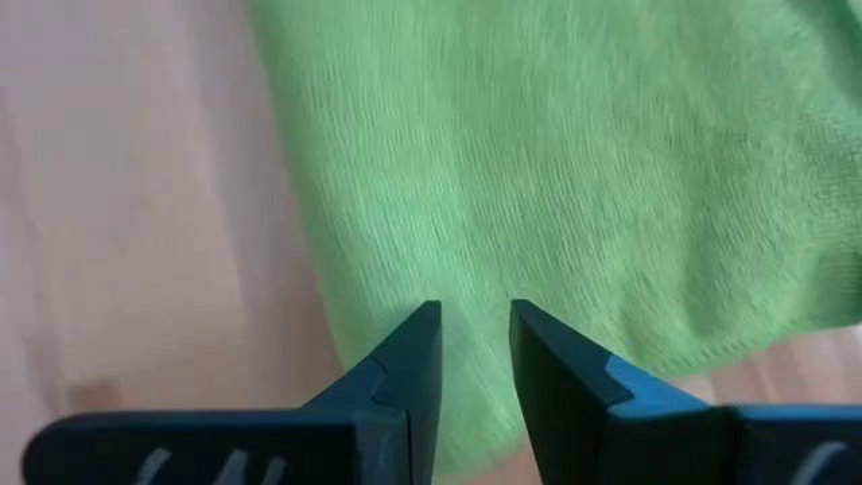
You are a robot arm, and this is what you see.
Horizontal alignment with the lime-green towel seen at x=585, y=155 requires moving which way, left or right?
Right, that's it.
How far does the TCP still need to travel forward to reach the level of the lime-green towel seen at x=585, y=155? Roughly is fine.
Approximately 4 centimetres.
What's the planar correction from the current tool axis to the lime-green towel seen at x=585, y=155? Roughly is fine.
Shift 3 centimetres to the right and 3 centimetres up.
